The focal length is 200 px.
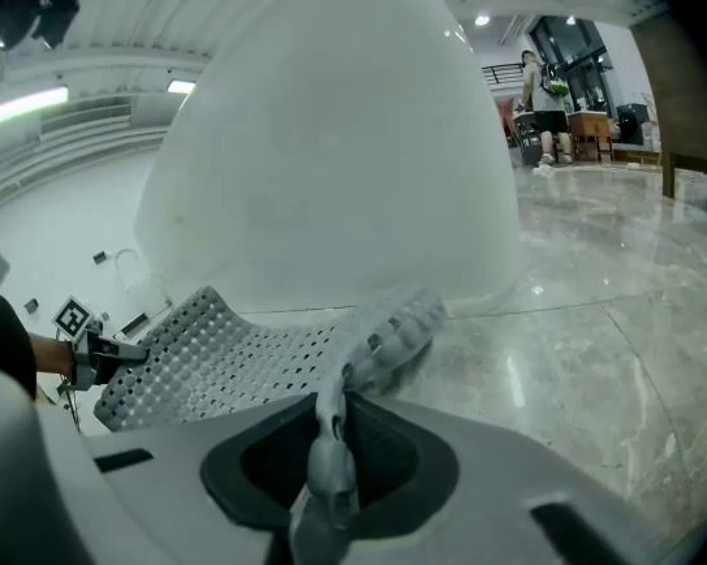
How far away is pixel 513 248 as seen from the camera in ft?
0.817

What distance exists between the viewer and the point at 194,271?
0.599m

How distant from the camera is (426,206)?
26.4 centimetres

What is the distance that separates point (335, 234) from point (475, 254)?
0.225 meters

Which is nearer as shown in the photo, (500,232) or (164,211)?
(500,232)

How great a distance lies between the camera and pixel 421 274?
314 millimetres

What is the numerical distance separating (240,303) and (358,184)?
0.520m

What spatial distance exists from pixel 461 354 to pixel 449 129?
0.895ft

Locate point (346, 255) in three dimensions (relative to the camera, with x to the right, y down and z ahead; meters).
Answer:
(-0.011, -0.048, 0.348)

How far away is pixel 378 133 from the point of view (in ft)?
0.769

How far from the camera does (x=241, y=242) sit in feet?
1.415

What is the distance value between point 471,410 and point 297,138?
16.47 inches

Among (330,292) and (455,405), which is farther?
(330,292)

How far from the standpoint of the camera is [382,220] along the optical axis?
29.7cm

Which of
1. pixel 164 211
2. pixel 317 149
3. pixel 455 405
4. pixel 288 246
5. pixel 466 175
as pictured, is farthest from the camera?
pixel 164 211

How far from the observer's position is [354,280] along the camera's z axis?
1.205ft

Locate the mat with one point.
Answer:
(240,345)

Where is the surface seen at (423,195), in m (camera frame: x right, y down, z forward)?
(0.098, -0.120, 0.259)
